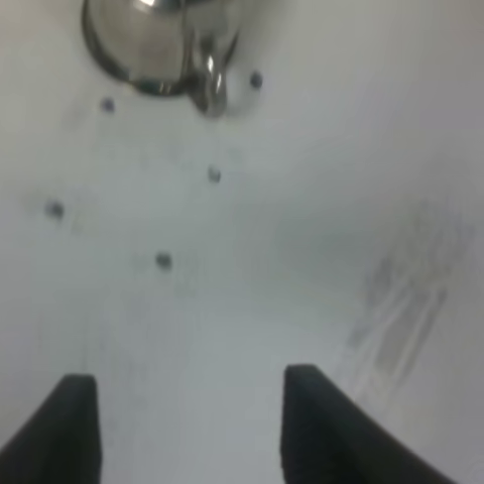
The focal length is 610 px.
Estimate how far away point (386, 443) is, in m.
0.088
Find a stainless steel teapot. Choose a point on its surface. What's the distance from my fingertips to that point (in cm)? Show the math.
Where the fingertips would meet: pixel (176, 396), depth ≈ 12.0 cm
Stainless steel teapot: pixel (152, 45), depth ≈ 36.3 cm
Forward = object depth - fingertip depth = 36.3 - 12.0 = 24.3 cm
Right of the fingertips ≈ -0.9 cm
Down from the fingertips ≈ -14.6 cm
Total distance = √(forward² + right² + down²) = √(24.3² + (-0.9)² + (-14.6)²) = 28.4 cm
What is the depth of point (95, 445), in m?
0.114
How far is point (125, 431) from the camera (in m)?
0.347
